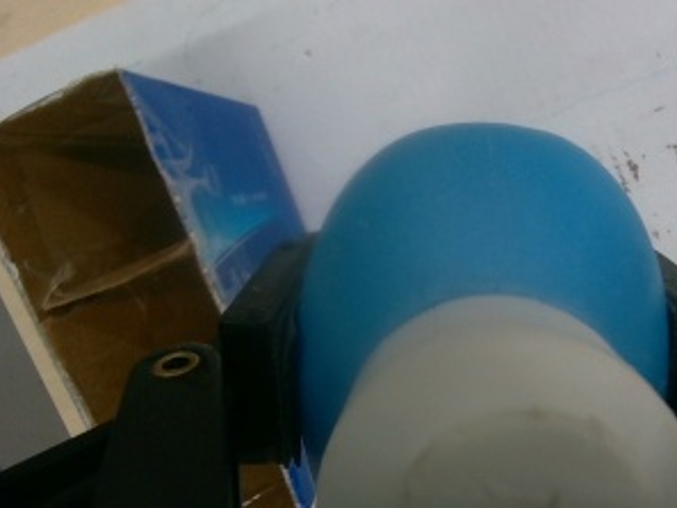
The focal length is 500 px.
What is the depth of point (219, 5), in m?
0.386
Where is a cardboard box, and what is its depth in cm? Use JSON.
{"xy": [131, 185], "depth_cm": 36.4}
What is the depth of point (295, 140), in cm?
39.7
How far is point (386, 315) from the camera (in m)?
0.073
